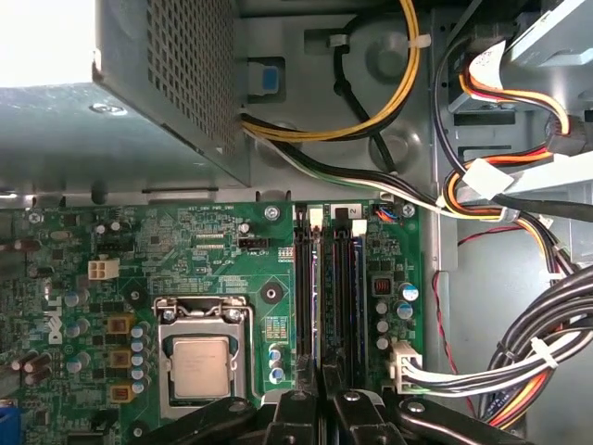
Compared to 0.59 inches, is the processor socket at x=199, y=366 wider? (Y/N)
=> Y.
